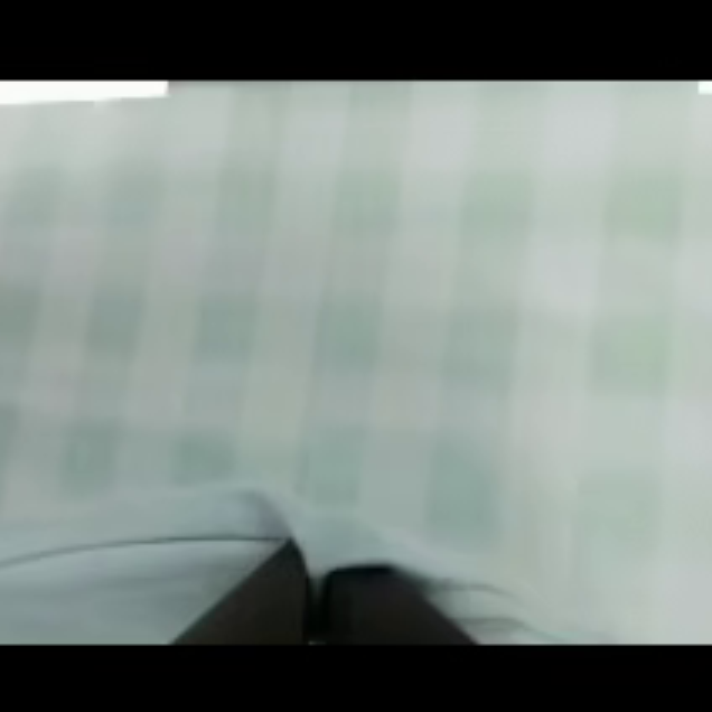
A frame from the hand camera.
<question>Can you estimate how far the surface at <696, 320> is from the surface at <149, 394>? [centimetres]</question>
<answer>31.6 centimetres</answer>
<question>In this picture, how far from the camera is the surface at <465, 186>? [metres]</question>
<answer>0.465 metres</answer>
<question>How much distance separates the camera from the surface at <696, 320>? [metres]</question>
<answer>0.419 metres</answer>
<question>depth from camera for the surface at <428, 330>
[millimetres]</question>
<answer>448 millimetres</answer>
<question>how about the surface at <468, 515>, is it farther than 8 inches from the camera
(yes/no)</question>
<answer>yes</answer>
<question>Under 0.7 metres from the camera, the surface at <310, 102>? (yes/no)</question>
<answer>yes</answer>
